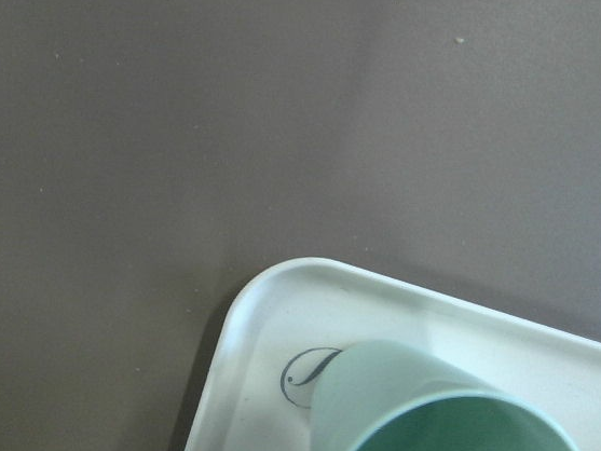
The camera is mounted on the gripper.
<question>Guess how far pixel (222, 125) is from the lens. In inches, please.</question>
<answer>7.9</answer>
<question>How far apart are pixel (173, 33) and pixel (502, 238) in real space, point to point (inches)?</question>
<answer>6.3</answer>
<question>From this vantage point, how far off is pixel (173, 33) (inches)?</question>
<answer>7.8</answer>
<question>Pixel (502, 238) closer than 7 inches to the lens?</question>
<answer>Nope</answer>
<question>Given 6 inches, is pixel (381, 136) nearer the camera than that?</question>
<answer>Nope</answer>
<question>What's the depth to pixel (273, 201) (inches)?</question>
<answer>8.1</answer>
<question>How far is pixel (117, 106) from me, looking through this camera (inches)?</question>
<answer>7.7</answer>
<question>How far are pixel (117, 106) and pixel (5, 33) from each other (inches)?</question>
<answer>2.0</answer>
